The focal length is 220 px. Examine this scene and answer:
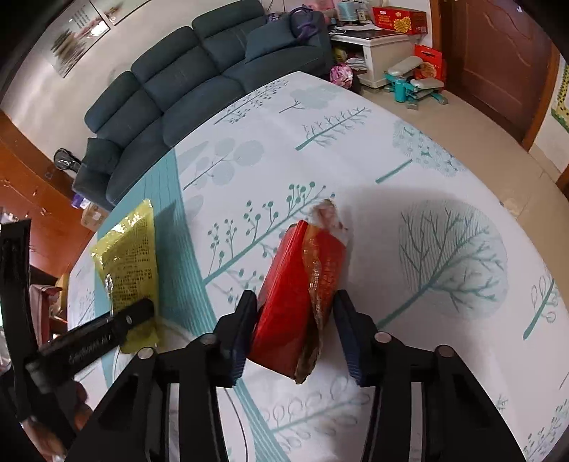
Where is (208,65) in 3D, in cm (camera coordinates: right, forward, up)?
(-85.1, 149.2, 177.0)

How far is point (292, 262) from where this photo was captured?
4.75 inches

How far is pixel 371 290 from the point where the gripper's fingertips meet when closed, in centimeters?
6.4

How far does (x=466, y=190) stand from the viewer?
0.525ft

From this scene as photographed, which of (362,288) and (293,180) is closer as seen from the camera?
(362,288)

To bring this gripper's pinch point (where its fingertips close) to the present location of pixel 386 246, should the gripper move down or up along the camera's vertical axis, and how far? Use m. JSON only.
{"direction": "up", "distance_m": 0.034}

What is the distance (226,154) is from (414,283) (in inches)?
10.98

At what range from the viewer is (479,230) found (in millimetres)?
142

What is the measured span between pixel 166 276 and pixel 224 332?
0.611 feet

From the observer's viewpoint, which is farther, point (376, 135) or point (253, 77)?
point (253, 77)

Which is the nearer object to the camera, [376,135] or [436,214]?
[436,214]

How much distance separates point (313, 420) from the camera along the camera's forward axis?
12.6 cm

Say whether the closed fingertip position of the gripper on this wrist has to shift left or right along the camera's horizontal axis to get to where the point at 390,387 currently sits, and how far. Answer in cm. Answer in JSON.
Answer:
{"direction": "right", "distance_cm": 3.1}

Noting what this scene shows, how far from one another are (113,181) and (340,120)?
186.2 centimetres

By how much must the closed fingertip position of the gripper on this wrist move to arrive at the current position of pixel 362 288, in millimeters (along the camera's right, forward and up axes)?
(51, 30, 2)

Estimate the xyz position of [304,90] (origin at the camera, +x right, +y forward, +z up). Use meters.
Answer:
(0.016, 0.296, 0.253)

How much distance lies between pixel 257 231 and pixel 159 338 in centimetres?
16.8

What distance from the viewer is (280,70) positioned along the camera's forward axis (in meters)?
1.30

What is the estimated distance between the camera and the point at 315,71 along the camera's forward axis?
139.5 cm

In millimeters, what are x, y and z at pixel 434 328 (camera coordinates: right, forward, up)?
(104, 129, -63)

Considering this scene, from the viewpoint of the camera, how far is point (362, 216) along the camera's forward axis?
18.3cm

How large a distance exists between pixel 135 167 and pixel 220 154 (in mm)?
1539

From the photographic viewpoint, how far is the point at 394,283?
0.15 m

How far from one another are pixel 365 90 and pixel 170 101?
1.81m

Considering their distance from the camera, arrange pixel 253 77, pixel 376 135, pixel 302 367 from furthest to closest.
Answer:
pixel 253 77, pixel 376 135, pixel 302 367

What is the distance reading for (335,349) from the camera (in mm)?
146

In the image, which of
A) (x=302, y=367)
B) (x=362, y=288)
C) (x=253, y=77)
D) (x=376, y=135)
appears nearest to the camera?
(x=302, y=367)
